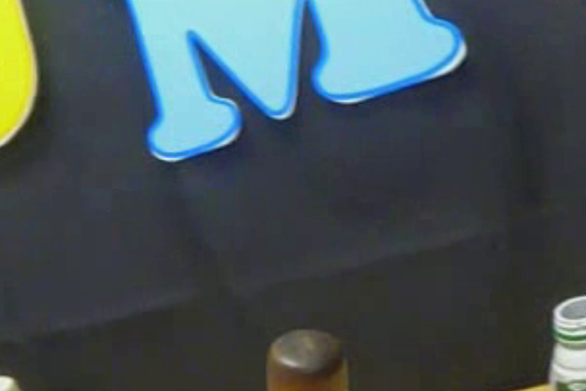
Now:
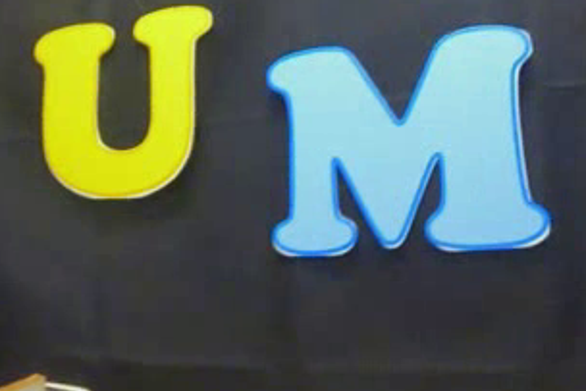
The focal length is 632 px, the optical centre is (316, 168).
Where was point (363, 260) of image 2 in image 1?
[257, 143]
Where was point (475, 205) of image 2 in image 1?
[365, 39]
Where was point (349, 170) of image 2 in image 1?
[209, 40]
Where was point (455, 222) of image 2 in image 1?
[348, 65]
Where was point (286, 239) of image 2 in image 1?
[164, 142]
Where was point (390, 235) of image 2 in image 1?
[277, 103]
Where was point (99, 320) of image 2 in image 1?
[8, 294]
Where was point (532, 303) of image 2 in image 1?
[475, 143]
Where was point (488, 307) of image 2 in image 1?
[422, 161]
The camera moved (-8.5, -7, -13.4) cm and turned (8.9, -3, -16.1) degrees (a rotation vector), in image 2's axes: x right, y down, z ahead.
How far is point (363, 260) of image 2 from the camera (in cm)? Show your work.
In image 1: (257, 143)
Lens distortion: too large to triangulate
Depth ≈ 75.9 cm
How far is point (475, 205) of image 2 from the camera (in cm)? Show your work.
In image 1: (365, 39)
Lens distortion: too large to triangulate
Depth ≈ 72.7 cm
